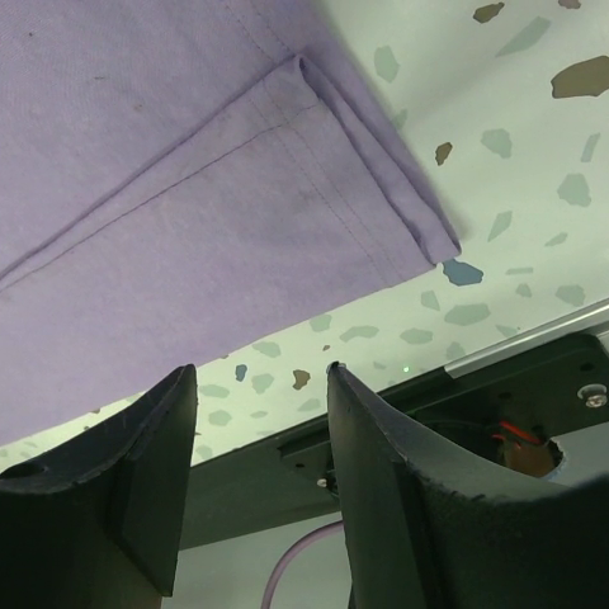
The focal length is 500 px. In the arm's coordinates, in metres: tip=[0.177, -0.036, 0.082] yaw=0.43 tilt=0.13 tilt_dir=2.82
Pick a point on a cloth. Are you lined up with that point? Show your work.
Cloth: at (107, 190)
Going straight down, the gripper lands at: (280, 222)
Error right in the image ~ -0.070 m
Error up in the image ~ 0.010 m
Image right, in the arm's axes = (cos(yaw), sin(yaw)) = (cos(0.43), sin(0.43)) = (0.909, 0.417)
Image up, in the arm's axes = (-sin(yaw), cos(yaw)) = (-0.417, 0.909)
Move = error right * image right + error up * image up = -0.070 * (0.909, 0.417) + 0.010 * (-0.417, 0.909) = (-0.068, -0.020) m
Goal = tip + move = (0.177, -0.036) + (-0.068, -0.020) = (0.109, -0.056) m
Distance to move = sqrt((-0.068)**2 + (-0.020)**2) = 0.071 m
Lined up (within 0.02 m)? 0.071 >= 0.02, so no
